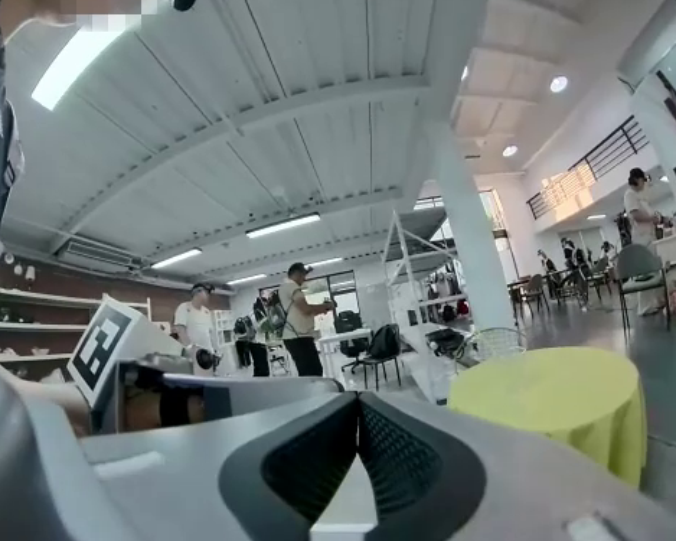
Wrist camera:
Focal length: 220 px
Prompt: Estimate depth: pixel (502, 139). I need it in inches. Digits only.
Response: 211.4

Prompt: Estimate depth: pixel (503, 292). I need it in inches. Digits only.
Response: 52.4

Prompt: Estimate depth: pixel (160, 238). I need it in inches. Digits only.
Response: 132.9

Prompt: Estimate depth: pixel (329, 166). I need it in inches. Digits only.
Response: 102.7

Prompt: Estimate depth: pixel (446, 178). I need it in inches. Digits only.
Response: 63.6

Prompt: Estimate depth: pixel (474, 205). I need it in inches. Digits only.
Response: 58.5

